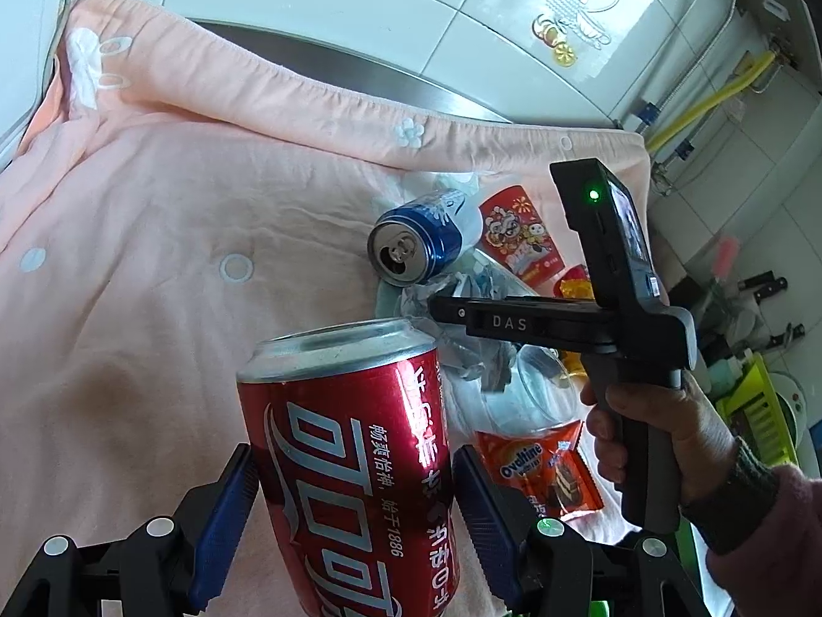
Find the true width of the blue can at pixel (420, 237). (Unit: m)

0.058

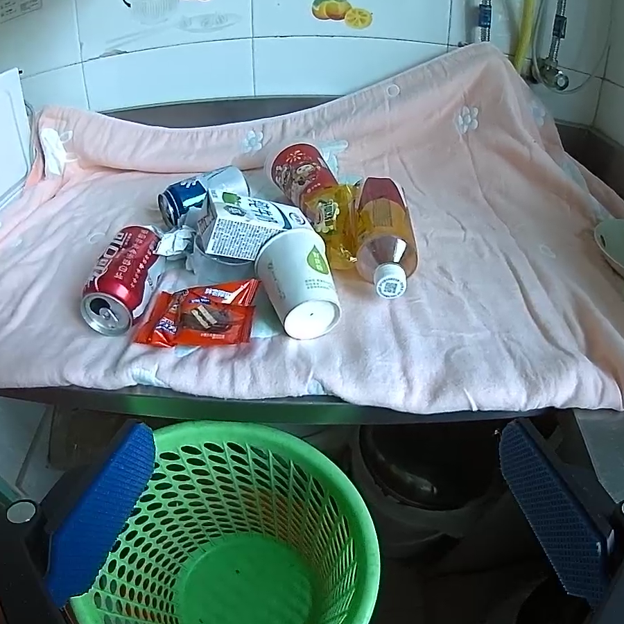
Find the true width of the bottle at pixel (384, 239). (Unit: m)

0.063

